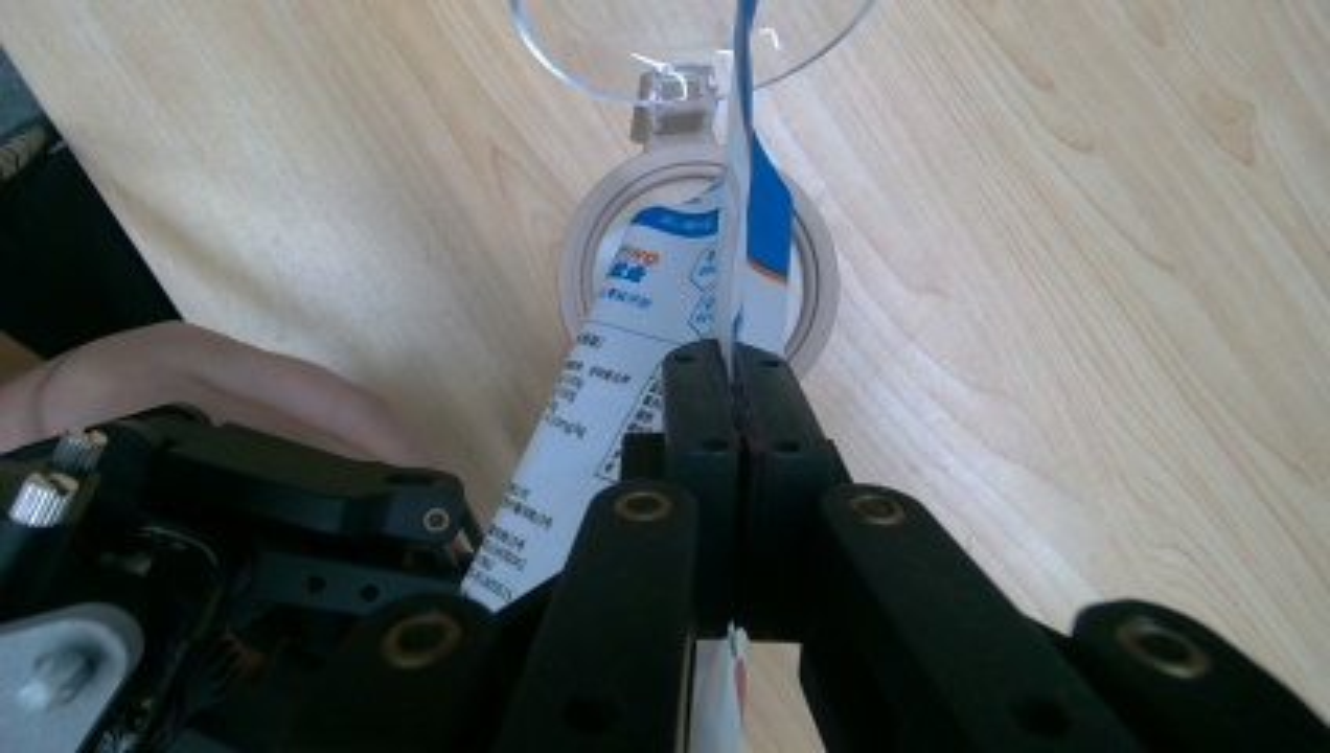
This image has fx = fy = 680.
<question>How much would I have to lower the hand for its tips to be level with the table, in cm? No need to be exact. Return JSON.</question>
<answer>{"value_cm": 17}</answer>
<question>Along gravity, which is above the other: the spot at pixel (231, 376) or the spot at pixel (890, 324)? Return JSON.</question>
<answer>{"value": "spot at pixel (231, 376)"}</answer>
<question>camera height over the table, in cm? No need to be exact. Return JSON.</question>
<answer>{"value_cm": 28}</answer>
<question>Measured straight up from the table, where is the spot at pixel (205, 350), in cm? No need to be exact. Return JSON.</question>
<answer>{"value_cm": 10}</answer>
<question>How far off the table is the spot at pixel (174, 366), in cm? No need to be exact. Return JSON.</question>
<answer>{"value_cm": 11}</answer>
